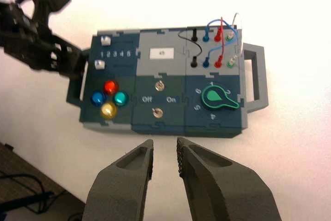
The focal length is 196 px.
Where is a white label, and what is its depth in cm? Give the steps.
Pixel: (161, 54)
Edge pixels: (149, 53), (173, 53)
Size in pixels = 173 − 149 = 24 px
True size ≈ 4.9 cm
Depth = focal length × true size ÷ size in pixels = 196 × 4.9 ÷ 24 = 40.0 cm
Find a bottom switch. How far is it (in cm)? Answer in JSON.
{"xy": [158, 113], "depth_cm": 37.0}
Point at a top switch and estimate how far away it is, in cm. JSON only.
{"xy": [159, 86], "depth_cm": 38.2}
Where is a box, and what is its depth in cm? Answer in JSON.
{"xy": [161, 125], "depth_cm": 36.4}
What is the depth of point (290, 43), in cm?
44.6
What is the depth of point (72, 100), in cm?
41.1
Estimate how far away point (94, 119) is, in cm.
39.0
